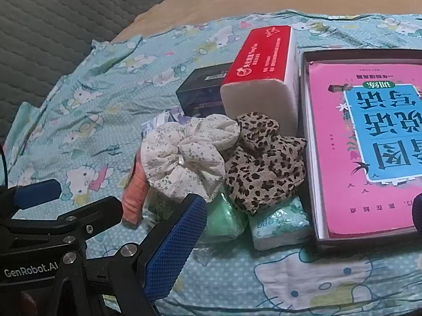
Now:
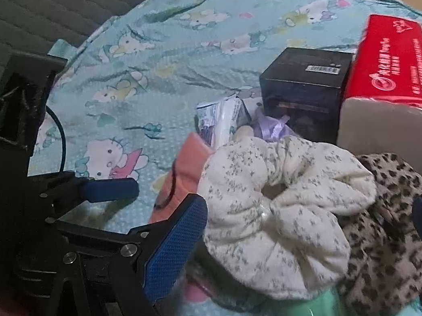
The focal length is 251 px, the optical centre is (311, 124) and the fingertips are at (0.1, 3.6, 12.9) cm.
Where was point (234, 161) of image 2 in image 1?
[159, 132]
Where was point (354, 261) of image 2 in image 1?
[233, 174]
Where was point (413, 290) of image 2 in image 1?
[280, 192]
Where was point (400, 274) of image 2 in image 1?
[263, 178]
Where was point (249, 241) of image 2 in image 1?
[171, 172]
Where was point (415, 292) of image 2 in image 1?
[282, 193]
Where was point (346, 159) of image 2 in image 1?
[220, 117]
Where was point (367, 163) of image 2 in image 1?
[236, 119]
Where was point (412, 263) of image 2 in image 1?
[272, 172]
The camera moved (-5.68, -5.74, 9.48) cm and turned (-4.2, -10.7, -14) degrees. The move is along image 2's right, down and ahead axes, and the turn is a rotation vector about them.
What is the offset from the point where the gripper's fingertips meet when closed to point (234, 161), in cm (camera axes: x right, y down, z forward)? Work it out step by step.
In image 1: (159, 132)
Lens distortion: too large to triangulate
Depth by eye ~ 13.1 cm
Right of the camera ~ -4.2 cm
Down from the camera ~ 2.0 cm
Offset = (right, down, depth) - fingertips = (-4.2, 2.0, 13.1) - (0.1, 3.6, 12.9) = (-4.3, -1.6, 0.2) cm
Would closing now pinch that exact spot? maybe
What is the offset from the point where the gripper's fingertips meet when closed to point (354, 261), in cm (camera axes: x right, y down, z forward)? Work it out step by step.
In image 1: (233, 174)
Lens distortion: too large to triangulate
Depth by eye ~ 11.7 cm
Right of the camera ~ 2.3 cm
Down from the camera ~ 7.3 cm
Offset = (right, down, depth) - fingertips = (2.3, 7.3, 11.7) - (0.1, 3.6, 12.9) = (2.2, 3.7, -1.2) cm
Would closing now pinch that exact spot? no
